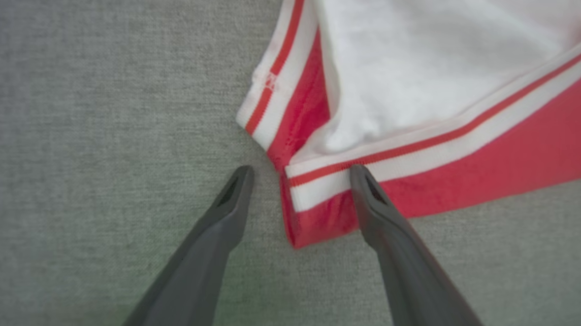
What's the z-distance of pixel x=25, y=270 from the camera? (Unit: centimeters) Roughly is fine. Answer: Approximately 9 cm
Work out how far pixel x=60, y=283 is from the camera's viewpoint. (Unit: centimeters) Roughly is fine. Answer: Approximately 9 cm
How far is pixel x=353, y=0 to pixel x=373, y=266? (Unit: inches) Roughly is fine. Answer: Approximately 4 in
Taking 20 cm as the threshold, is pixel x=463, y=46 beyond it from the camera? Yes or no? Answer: No
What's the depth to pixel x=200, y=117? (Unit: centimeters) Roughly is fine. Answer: Approximately 9 cm
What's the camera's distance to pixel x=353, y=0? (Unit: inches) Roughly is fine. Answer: Approximately 4 in
